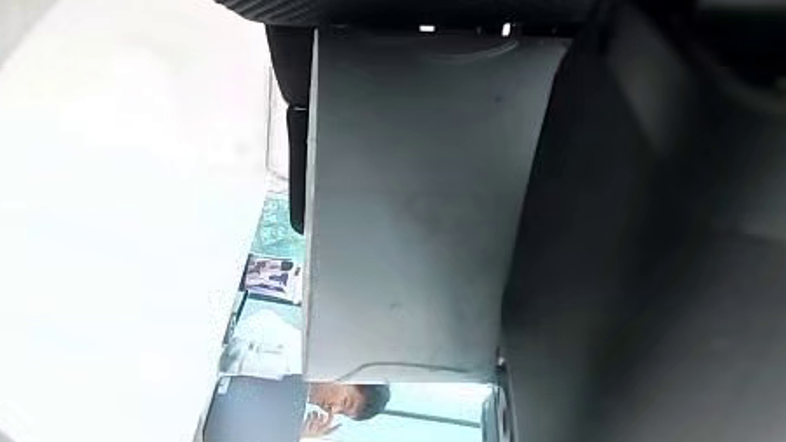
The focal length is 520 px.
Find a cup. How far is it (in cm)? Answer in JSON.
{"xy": [411, 205], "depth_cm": 8.7}
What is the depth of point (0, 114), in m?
0.198
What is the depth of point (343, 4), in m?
0.071
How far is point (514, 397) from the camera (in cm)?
7.9
